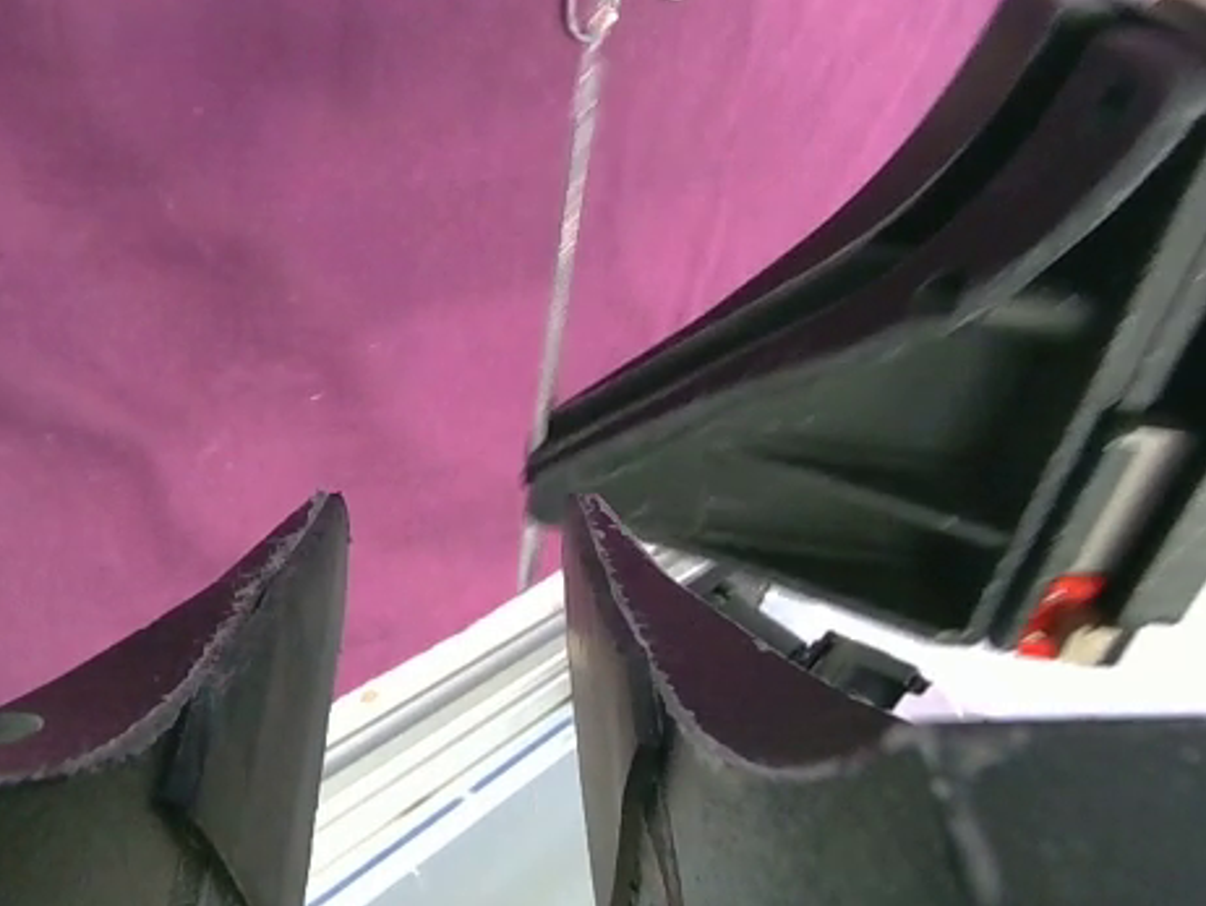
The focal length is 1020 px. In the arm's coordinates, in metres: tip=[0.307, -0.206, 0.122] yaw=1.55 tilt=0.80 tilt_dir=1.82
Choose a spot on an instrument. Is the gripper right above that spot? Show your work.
Instrument: pixel (562, 262)
Spot straight below the gripper: (97, 228)
Gap right in the image ≈ 0.152 m
Gap up in the image ≈ -0.079 m
Image right, in the arm's axes = (cos(yaw), sin(yaw)) = (cos(1.55), sin(1.55)) = (0.021, 1.000)
Image up, in the arm's axes = (-sin(yaw), cos(yaw)) = (-1.000, 0.021)
Move = gap right × image right + gap up × image up = 0.152 × (0.021, 1.000) + (-0.079) × (-1.000, 0.021) = (0.082, 0.150) m
Goal = tip + move = (0.307, -0.206) + (0.082, 0.150) = (0.389, -0.056) m
Distance to move = √(0.082² + 0.150²) = 0.171 m
Lined up (within 0.02 m)? 0.171 ≥ 0.02, so no
